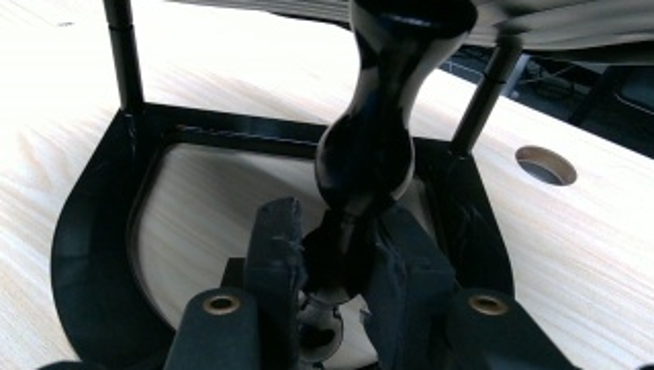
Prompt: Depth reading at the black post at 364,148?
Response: 8.1 centimeters.

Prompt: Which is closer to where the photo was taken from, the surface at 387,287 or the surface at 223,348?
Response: The surface at 223,348.

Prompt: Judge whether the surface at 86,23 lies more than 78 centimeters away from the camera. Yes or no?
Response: No.

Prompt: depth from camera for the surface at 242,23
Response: 48.1 centimeters.

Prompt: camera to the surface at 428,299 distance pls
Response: 7.8 centimeters.

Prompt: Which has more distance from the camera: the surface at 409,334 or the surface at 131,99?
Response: The surface at 131,99.

